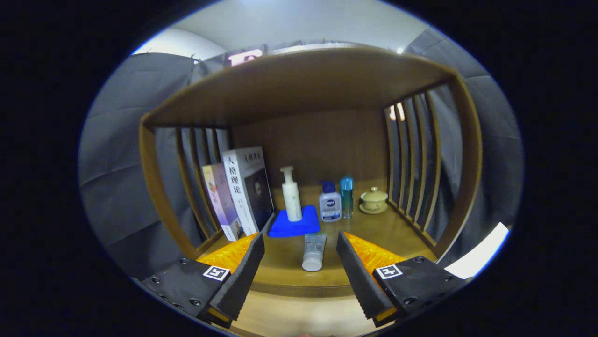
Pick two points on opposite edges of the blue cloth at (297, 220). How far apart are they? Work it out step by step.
Actual span ≈ 13.3 cm
Endpoints: (271, 226), (318, 217)
Span in the image = √((318 - 271)² + (226 - 217)²) = 48 px
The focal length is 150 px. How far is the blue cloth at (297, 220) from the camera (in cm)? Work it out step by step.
Distance from the camera = focal length × actual span / span in the image = 150 × 13.3 / 48 = 41.6 cm
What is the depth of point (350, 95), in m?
0.284
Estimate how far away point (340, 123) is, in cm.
44.9
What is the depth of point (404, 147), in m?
0.326
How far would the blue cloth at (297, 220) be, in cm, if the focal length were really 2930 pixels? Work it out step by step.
Distance from the camera = focal length × actual span / span in the image = 2930 × 13.3 / 48 = 811.9 cm
